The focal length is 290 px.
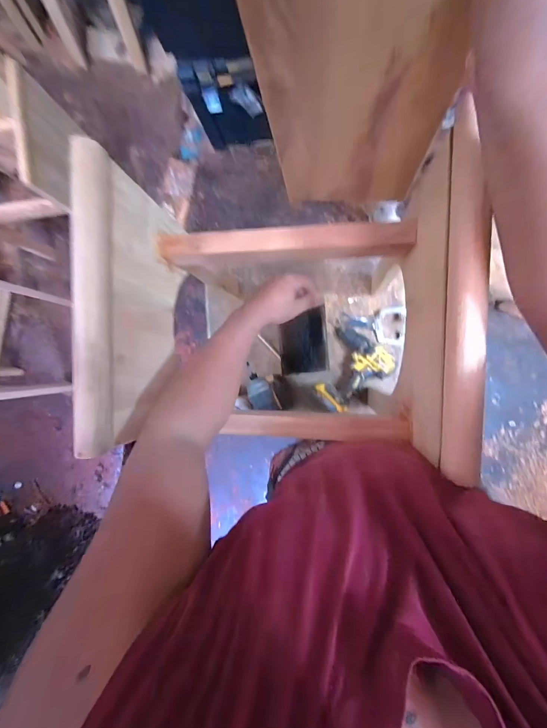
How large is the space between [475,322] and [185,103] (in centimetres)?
182.9

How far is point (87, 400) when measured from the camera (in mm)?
350

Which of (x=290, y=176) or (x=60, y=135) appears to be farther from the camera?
(x=60, y=135)

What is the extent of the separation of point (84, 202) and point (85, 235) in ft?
0.124

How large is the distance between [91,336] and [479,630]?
42.2 centimetres

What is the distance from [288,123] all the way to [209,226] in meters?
1.225

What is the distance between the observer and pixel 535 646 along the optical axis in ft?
0.401

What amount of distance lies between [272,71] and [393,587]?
43.9 centimetres

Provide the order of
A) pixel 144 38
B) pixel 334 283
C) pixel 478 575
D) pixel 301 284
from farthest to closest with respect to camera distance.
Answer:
pixel 144 38
pixel 334 283
pixel 301 284
pixel 478 575

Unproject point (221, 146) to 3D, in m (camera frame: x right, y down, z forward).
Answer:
(-0.241, -1.018, 1.401)

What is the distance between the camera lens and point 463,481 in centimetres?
27.5

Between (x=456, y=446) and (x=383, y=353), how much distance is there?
0.515 meters

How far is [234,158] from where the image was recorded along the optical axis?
144.1 centimetres

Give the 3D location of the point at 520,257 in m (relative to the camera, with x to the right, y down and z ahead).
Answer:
(0.206, -0.088, 0.239)

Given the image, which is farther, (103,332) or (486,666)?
(103,332)

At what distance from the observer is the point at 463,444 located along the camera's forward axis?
278mm

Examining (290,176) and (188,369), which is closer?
(188,369)

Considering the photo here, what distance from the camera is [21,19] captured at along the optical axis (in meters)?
1.388

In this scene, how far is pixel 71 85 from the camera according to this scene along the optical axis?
4.777 feet

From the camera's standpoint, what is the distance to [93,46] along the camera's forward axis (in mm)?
1476

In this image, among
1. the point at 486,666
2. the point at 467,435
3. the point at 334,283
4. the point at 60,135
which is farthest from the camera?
the point at 60,135

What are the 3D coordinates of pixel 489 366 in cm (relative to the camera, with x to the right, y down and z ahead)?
(95.6, 1.7, 124.6)

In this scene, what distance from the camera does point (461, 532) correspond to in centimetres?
18.9
